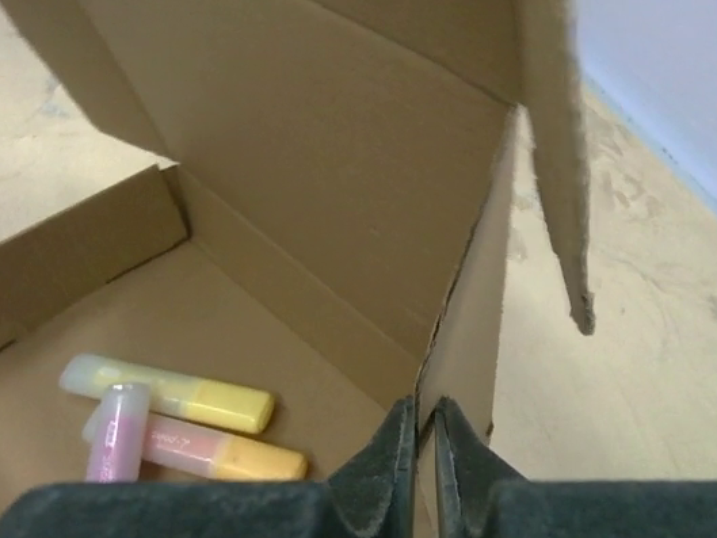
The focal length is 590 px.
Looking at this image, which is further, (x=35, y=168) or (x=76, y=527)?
(x=35, y=168)

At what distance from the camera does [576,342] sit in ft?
1.263

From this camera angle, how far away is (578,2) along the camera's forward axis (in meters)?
0.582

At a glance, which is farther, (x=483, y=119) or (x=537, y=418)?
(x=537, y=418)

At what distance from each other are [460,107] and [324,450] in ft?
0.789

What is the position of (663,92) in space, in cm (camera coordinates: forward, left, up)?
(51.7, -28.3, 16.4)

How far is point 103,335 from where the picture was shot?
0.372 metres

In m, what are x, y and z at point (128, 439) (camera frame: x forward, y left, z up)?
(0.302, 0.112, -0.084)

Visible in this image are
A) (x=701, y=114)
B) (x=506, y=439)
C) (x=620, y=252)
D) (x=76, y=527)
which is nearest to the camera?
(x=76, y=527)

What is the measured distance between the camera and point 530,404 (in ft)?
1.174

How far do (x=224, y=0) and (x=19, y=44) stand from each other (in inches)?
17.86

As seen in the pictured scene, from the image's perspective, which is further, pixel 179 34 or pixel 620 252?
pixel 620 252

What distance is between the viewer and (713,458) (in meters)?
0.339

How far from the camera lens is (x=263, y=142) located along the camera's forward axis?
0.230m

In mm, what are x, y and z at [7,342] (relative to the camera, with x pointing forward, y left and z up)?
(364, 201, -43)

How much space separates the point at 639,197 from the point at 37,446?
1.498 feet

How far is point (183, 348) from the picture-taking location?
1.205 feet

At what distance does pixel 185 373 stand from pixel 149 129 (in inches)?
5.26

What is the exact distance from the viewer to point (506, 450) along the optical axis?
0.340m

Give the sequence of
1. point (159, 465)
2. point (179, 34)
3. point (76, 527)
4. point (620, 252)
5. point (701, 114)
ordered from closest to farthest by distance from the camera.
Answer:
1. point (76, 527)
2. point (179, 34)
3. point (159, 465)
4. point (620, 252)
5. point (701, 114)

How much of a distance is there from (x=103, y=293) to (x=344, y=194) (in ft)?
0.777

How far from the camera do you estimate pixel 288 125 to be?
20.7cm

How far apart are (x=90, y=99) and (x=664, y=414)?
377mm
